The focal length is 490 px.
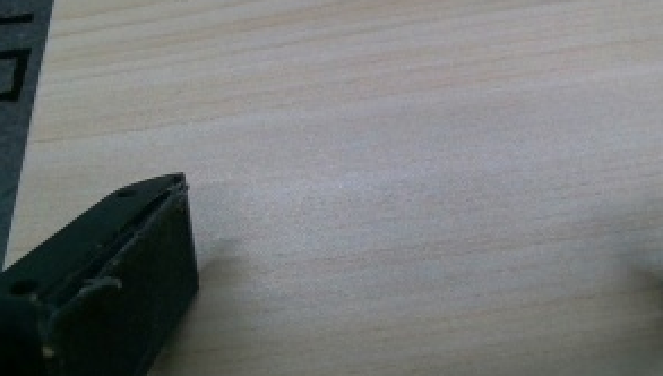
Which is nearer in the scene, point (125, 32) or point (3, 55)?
point (125, 32)

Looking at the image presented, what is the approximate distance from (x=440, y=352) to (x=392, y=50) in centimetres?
7.1

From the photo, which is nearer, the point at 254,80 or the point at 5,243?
the point at 254,80

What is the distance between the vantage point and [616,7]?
11.9 cm

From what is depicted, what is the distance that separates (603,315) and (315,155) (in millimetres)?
67

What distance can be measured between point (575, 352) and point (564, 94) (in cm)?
5.8

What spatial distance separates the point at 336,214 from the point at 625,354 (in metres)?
0.06

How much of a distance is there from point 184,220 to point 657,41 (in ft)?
0.38

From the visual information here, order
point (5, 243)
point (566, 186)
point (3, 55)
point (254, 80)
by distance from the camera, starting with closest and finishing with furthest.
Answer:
point (566, 186) < point (254, 80) < point (5, 243) < point (3, 55)

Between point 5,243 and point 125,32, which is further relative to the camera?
point 5,243

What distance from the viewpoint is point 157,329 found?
3.09 inches

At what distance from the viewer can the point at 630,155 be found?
10.2cm

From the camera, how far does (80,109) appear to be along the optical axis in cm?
12.3

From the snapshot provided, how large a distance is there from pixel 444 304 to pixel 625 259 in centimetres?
3.8

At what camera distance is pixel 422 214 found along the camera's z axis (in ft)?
0.34

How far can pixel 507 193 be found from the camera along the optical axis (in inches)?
4.01

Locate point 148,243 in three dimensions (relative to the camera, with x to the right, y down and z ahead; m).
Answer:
(-0.026, 0.008, 0.075)

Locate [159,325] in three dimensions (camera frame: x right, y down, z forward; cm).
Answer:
(-2.6, 2.1, 7.9)

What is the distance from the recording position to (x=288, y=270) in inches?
3.96

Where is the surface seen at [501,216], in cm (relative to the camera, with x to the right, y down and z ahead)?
(3.6, 0.6, 10.0)

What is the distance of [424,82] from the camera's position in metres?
0.12

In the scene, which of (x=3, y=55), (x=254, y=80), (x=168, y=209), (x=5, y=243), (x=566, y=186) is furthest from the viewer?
(x=3, y=55)

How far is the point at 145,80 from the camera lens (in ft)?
0.41
